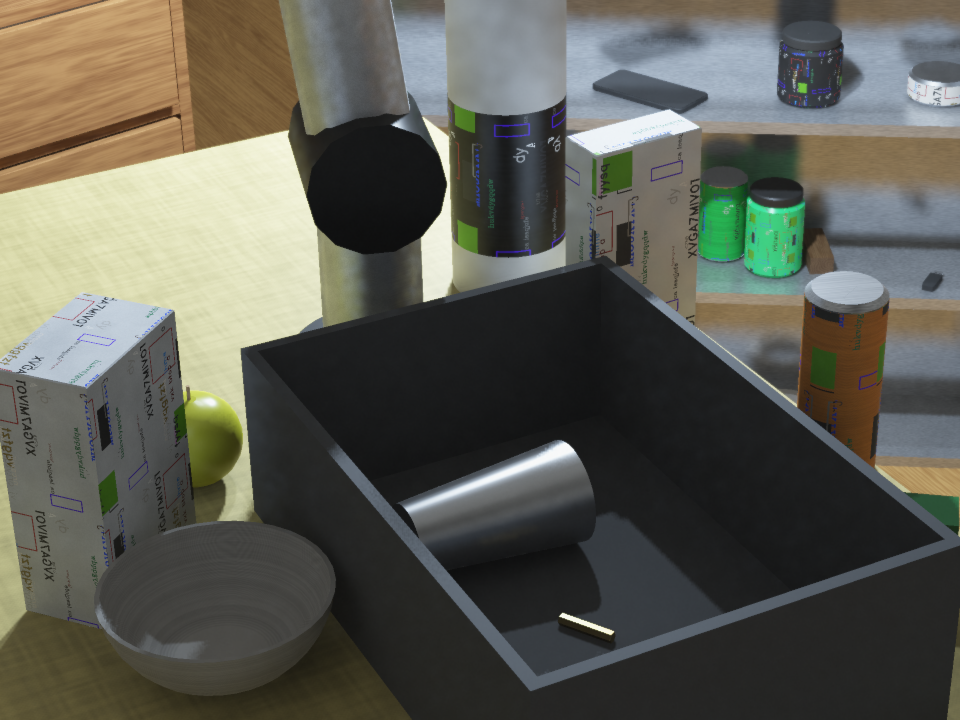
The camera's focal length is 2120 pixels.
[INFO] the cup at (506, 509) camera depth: 1.27 meters
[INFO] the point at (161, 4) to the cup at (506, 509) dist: 1.32 meters
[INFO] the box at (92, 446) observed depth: 1.19 meters
